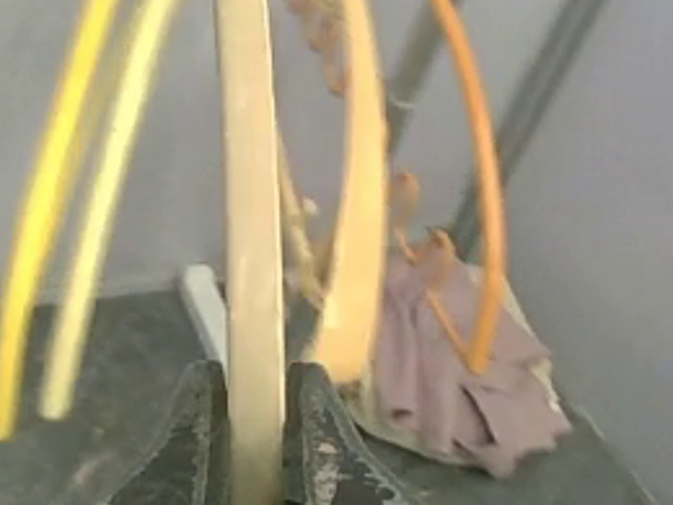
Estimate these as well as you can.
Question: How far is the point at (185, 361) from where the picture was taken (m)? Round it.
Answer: 0.91

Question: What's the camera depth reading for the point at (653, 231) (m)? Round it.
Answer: 1.01

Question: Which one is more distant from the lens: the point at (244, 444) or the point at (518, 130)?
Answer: point at (518, 130)

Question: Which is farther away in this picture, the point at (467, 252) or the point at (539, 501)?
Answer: point at (467, 252)

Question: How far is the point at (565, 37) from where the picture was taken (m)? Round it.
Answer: 1.04

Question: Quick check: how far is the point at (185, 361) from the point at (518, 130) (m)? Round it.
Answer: 0.45

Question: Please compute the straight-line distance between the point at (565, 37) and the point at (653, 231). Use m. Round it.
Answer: 0.22

